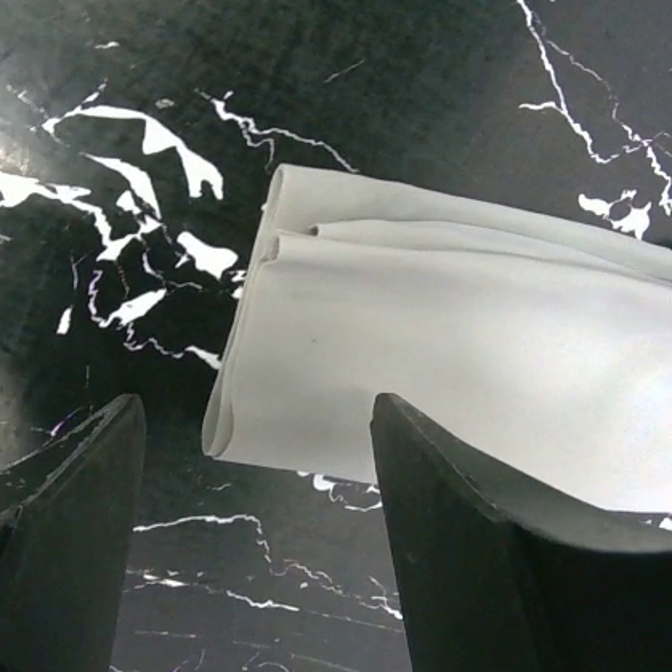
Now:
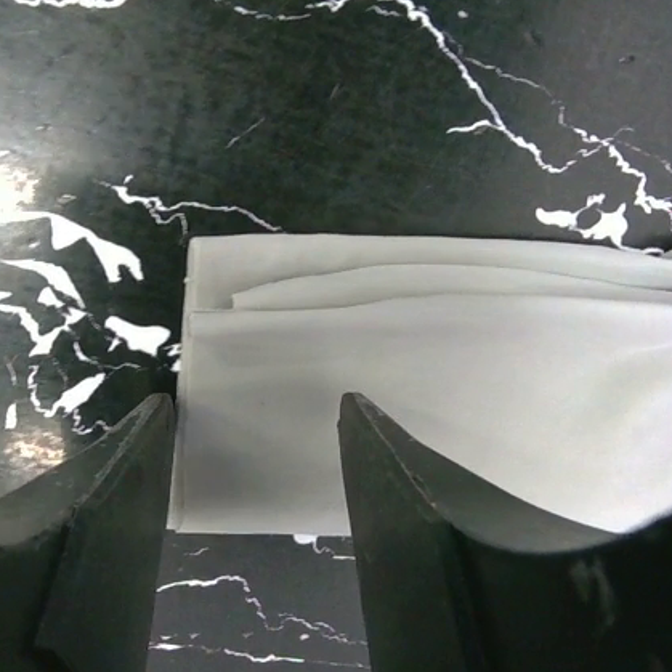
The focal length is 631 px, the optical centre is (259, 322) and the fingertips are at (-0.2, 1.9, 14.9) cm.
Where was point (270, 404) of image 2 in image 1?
[324, 343]
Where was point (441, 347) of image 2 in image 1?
[487, 306]
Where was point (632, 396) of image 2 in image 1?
[637, 377]
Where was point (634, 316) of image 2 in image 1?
[654, 302]
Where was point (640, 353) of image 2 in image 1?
[652, 337]
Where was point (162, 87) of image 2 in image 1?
[277, 10]
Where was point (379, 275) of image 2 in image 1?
[444, 229]
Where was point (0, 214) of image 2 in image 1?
[96, 107]
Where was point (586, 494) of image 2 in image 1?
[579, 466]
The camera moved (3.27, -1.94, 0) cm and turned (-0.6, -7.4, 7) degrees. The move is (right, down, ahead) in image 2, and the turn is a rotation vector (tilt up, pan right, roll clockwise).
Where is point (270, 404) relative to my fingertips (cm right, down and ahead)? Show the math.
Same point in image 1: (324, 343)
Lens distortion: small
Without the rotation = (324, 343) rotated by (0.6, 7.4, -7) degrees = (409, 323)
Shift in x = 409 - 270 = 139 px
Pixels from centre = 409 - 259 = 150 px
Depth = (focal length * move right - pixels from centre * move ahead) / shift = (631 * 3.27 - 150 * 0) / 139 = (2063.37 - 0) / 139 = 2063.37 / 139 = 14.8 cm
Right of the camera = (x - centre x) * depth / focal length = (270 - 259) * 14.8 / 631 = 0.3 cm
Down from the camera = (y - centre y) * depth / focal length = (404 - 322) * 14.8 / 631 = 1.9 cm
Offset = (right, down, depth) - fingertips = (0.3, 1.9, 14.8) - (-0.2, 1.9, 14.9) = (0.5, 0.0, -0.1) cm
Would closing now pinch that exact spot? yes
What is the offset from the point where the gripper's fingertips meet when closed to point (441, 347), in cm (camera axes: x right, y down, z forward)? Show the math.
Same point in image 1: (487, 306)
Lens distortion: small
Without the rotation = (487, 306) rotated by (0.6, 7.4, -7) degrees = (580, 264)
Shift in x = 580 - 441 = 139 px
Pixels from centre = 580 - 259 = 321 px
Depth = (focal length * move right - pixels from centre * move ahead) / shift = (631 * 3.27 - 321 * 0) / 139 = (2063.37 - 0) / 139 = 2063.37 / 139 = 14.8 cm
Right of the camera = (x - centre x) * depth / focal length = (441 - 259) * 14.8 / 631 = 4.3 cm
Down from the camera = (y - centre y) * depth / focal length = (347 - 322) * 14.8 / 631 = 0.6 cm
Offset = (right, down, depth) - fingertips = (4.3, 0.6, 14.8) - (-0.2, 1.9, 14.9) = (4.5, -1.3, -0.1) cm
Would closing now pinch that exact spot? maybe
